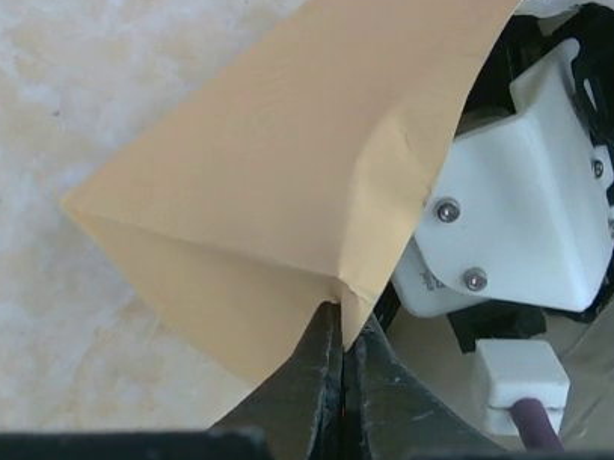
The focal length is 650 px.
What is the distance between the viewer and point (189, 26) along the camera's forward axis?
1.450ft

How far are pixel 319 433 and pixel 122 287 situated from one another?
337 millimetres

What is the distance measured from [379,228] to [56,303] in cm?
31.0

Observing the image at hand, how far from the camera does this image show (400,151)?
0.127m

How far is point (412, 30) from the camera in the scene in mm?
141

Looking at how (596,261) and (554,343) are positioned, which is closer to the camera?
(596,261)

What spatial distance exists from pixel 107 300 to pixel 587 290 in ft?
1.002

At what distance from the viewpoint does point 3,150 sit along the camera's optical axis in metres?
0.407

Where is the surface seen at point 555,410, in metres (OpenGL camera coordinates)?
(0.057, -0.042, -0.147)

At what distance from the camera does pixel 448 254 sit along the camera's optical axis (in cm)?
15.4

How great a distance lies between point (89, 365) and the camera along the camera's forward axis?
383 millimetres

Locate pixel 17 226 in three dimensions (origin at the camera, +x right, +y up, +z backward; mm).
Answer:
(-172, 2, -397)

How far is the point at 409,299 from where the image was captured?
0.537ft

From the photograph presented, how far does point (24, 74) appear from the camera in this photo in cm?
41.9

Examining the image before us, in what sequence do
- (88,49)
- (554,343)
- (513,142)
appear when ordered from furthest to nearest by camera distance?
1. (88,49)
2. (554,343)
3. (513,142)

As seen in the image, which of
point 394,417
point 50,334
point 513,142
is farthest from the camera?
point 50,334

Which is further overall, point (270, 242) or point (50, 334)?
point (50, 334)

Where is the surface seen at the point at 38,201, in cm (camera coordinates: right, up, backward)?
(-16.1, 1.7, -40.2)

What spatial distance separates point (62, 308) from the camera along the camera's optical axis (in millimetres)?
389

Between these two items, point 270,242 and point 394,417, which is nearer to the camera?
point 394,417

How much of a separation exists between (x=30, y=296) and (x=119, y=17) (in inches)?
7.45

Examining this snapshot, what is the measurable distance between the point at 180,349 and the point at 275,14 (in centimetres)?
23.4
